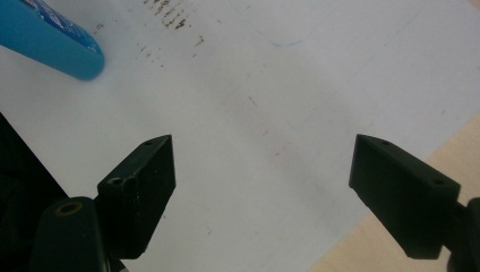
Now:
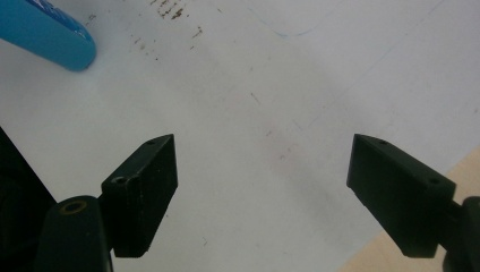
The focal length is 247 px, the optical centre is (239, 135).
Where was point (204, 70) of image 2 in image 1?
[206, 76]
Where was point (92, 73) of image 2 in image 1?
[101, 78]
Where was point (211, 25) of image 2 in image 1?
[211, 35]
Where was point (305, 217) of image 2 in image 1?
[298, 206]
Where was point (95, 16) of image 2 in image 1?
[103, 25]
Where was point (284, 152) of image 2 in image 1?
[279, 150]
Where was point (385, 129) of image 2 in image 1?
[367, 128]
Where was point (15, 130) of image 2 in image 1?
[28, 133]
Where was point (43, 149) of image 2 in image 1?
[56, 149]
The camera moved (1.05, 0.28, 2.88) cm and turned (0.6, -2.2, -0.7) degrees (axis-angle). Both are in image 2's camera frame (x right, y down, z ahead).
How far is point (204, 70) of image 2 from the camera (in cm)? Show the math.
In image 1: (206, 76)
Lens distortion: small
With the camera's turn undone = (206, 76) rotated by (-0.6, 2.2, 0.7) degrees = (216, 79)
Disparity in x = 216 - 204 = 12 px
Pixels from centre = 216 - 239 = -23 px
Depth = (focal length · move right - pixels from centre · move ahead) / disparity = (247 · 1.05 - (-23) · 2.88) / 12 = (259.35 - (-66.24)) / 12 = 325.59 / 12 = 27.1 cm
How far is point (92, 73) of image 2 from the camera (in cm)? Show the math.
In image 1: (101, 78)
Lens distortion: small
With the camera's turn undone = (101, 78) rotated by (-0.6, 2.2, 0.7) degrees = (114, 80)
Disparity in x = 114 - 92 = 22 px
Pixels from centre = 114 - 239 = -125 px
Depth = (focal length · move right - pixels from centre · move ahead) / disparity = (247 · 1.05 - (-125) · 2.88) / 22 = (259.35 - (-360)) / 22 = 619.35 / 22 = 28.2 cm
